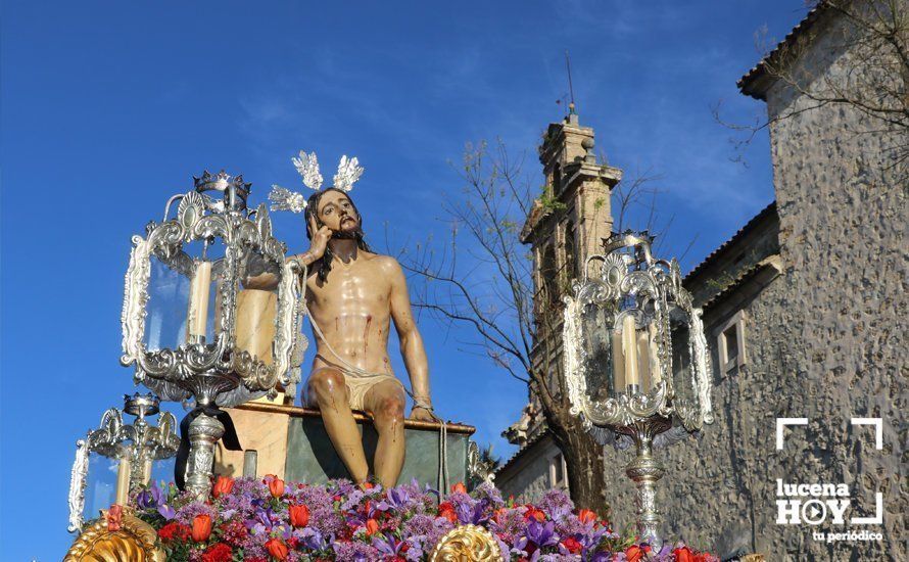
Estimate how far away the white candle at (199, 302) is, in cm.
507.8
